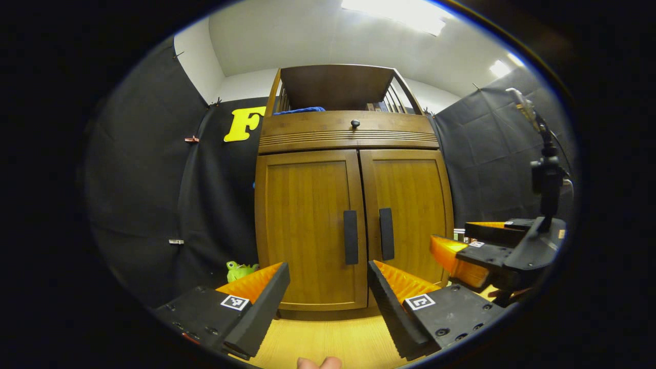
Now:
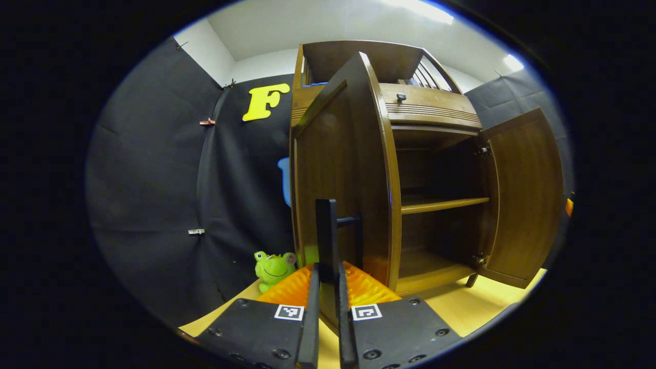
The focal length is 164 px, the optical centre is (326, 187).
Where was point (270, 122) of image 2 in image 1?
[248, 145]
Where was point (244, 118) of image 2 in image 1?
[225, 138]
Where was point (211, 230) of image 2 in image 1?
[190, 242]
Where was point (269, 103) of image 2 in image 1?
[249, 126]
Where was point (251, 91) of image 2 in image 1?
[234, 112]
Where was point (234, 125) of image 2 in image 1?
[216, 145]
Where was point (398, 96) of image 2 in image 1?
[353, 123]
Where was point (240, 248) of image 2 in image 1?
[216, 262]
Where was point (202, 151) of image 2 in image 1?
[186, 167]
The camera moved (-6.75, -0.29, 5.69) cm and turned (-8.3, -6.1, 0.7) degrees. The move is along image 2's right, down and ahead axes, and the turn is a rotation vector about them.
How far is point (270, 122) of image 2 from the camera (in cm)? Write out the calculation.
In image 1: (248, 145)
Lens distortion: too large to triangulate
Estimated depth: about 84.5 cm
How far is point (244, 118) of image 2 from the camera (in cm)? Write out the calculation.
In image 1: (225, 138)
Lens distortion: too large to triangulate
Estimated depth: about 82.9 cm
